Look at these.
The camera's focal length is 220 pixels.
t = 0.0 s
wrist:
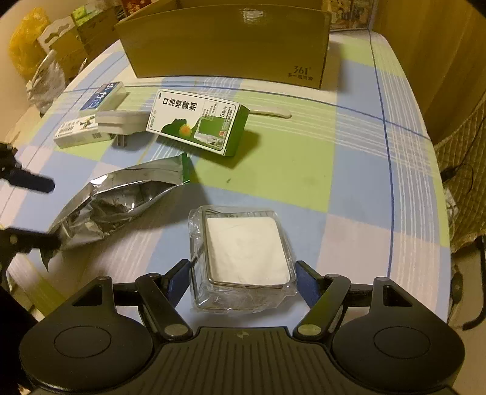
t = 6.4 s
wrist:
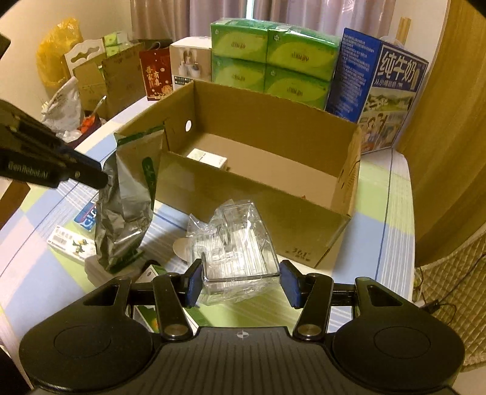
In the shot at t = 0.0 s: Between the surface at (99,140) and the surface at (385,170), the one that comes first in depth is the surface at (385,170).
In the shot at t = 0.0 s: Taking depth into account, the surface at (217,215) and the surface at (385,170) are 19.7 centimeters apart.
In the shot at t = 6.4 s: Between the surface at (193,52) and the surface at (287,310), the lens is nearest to the surface at (287,310).
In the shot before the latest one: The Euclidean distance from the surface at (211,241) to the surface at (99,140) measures 25.7 centimeters.
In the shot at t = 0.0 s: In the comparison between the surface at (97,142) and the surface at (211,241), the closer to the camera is the surface at (211,241).
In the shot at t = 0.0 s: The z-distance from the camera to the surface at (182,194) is 22.4 centimeters.
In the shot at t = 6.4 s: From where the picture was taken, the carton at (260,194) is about 23.5 centimeters away.
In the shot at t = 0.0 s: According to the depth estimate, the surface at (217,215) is 15.7 centimeters from the camera.
